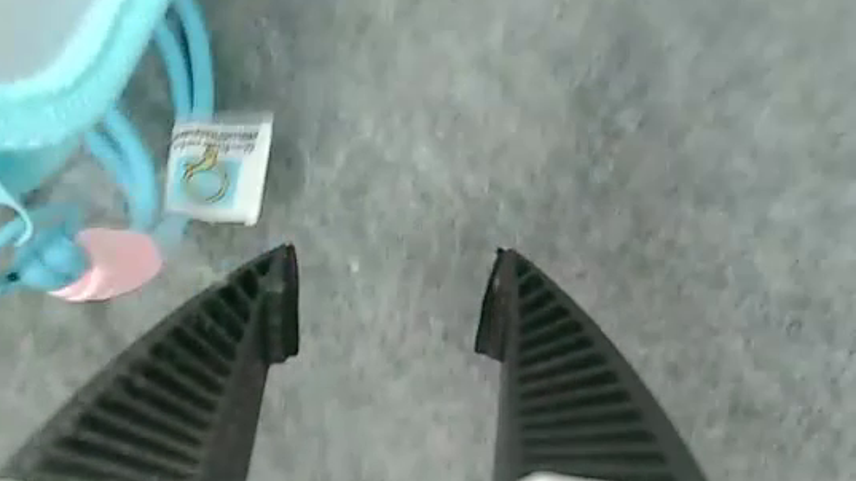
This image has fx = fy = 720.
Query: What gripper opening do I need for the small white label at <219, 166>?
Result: about 0.029 m
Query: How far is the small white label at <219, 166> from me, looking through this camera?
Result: about 0.215 m
